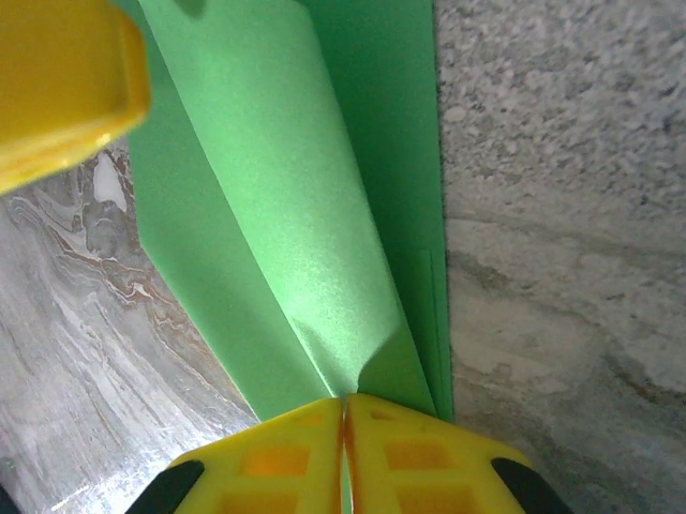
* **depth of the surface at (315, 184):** 0.084 m
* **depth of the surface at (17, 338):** 0.237 m
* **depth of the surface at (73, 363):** 0.193 m
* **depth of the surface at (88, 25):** 0.049 m
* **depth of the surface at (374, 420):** 0.077 m
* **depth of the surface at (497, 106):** 0.063 m
